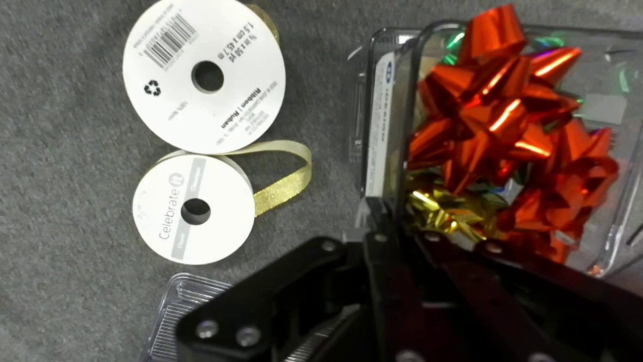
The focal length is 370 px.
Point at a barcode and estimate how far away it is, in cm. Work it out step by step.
Location: (168, 41)
Edges: (152, 59), (187, 22)
Apparent span = √((187 - 152)² + (59 - 22)²) = 51 px
Physical span ≈ 3.1 cm
Depth = focal length × physical span / apparent span = 370 × 3.1 / 51 = 22.5 cm
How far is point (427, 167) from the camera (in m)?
0.152
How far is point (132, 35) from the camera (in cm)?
21.9
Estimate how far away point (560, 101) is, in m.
0.139
